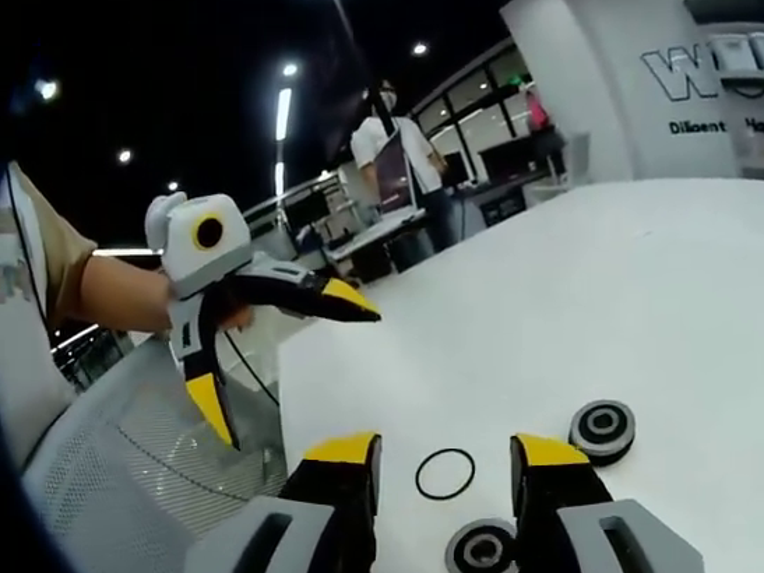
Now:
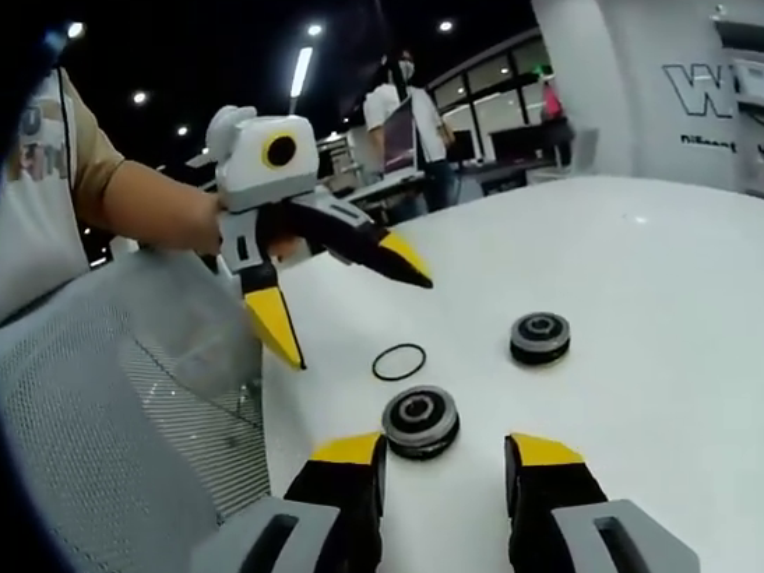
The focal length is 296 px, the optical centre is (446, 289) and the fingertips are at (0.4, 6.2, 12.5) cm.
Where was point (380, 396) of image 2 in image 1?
[432, 521]
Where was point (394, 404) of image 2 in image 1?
[456, 544]
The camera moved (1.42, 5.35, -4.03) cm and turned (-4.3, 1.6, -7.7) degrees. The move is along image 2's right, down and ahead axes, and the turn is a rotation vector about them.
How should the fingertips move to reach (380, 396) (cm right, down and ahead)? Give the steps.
Match in image 1: (432, 521)
Lens distortion: too large to triangulate
Estimated depth ≈ 18.9 cm
Right of the camera ≈ -4.5 cm
Down from the camera ≈ 7.3 cm
Offset = (right, down, depth) - fingertips = (-4.5, 7.3, 18.9) - (0.4, 6.2, 12.5) = (-4.9, 1.1, 6.4) cm
Is that point where the fingertips would close? no
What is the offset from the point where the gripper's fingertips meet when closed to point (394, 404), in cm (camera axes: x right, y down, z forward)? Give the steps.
Match in image 1: (456, 544)
Lens distortion: too large to triangulate
Estimated depth ≈ 15.6 cm
Right of the camera ≈ -2.9 cm
Down from the camera ≈ 6.5 cm
Offset = (right, down, depth) - fingertips = (-2.9, 6.5, 15.6) - (0.4, 6.2, 12.5) = (-3.3, 0.3, 3.1) cm
Is that point where the fingertips would close? no
